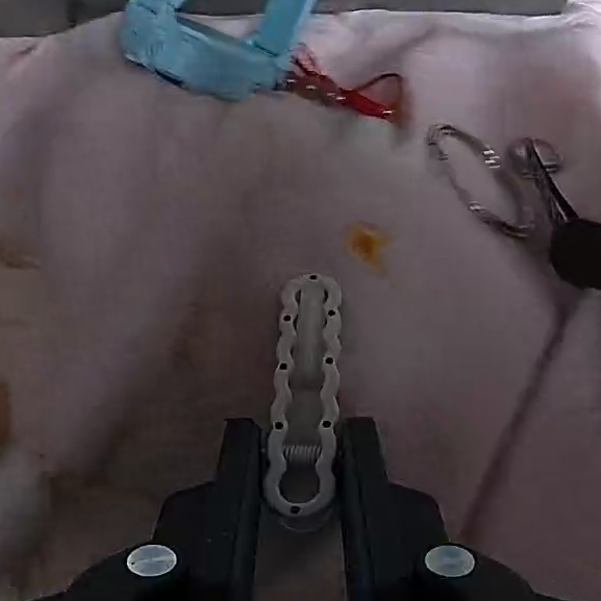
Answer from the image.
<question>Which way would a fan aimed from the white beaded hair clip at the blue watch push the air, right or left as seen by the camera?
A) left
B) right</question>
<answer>A</answer>
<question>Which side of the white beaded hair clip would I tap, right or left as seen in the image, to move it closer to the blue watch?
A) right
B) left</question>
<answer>A</answer>
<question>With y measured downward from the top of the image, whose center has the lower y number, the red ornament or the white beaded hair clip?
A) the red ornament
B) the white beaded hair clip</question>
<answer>A</answer>
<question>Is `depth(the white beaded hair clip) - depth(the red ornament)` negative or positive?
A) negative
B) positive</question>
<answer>A</answer>
